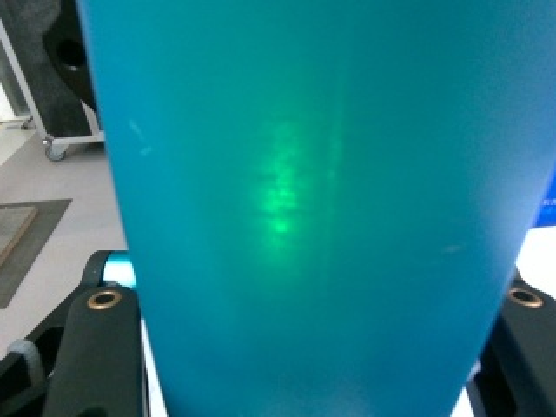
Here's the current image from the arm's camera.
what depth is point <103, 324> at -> About 67 mm from the camera.
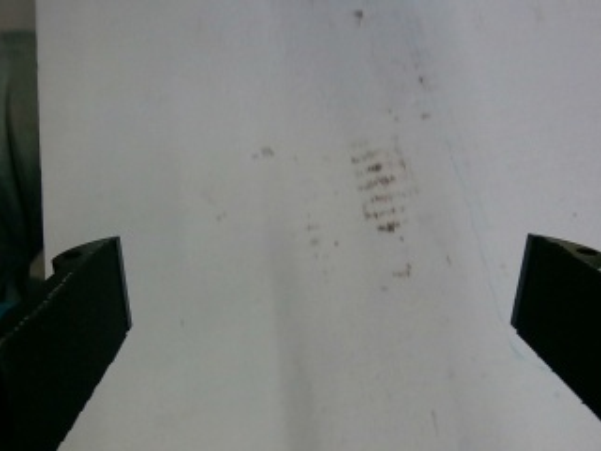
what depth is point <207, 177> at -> About 293 mm from the camera.
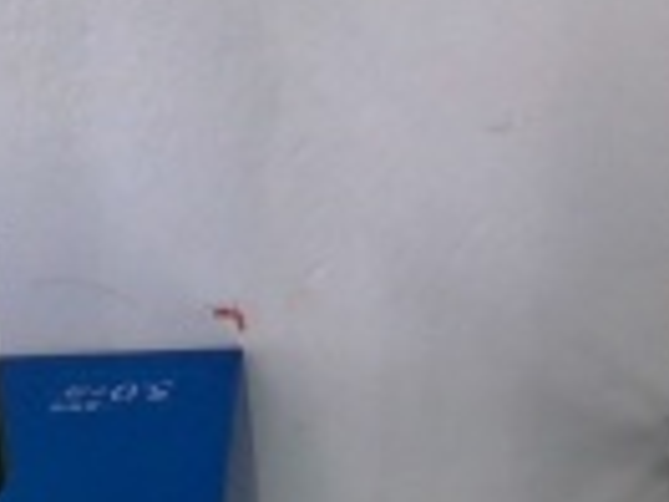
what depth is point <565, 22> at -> About 319 mm from the camera.
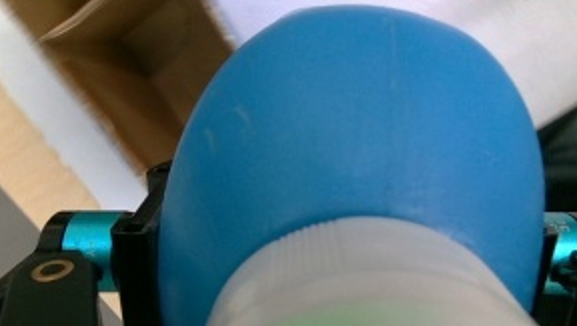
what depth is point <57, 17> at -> About 298 mm from the camera.
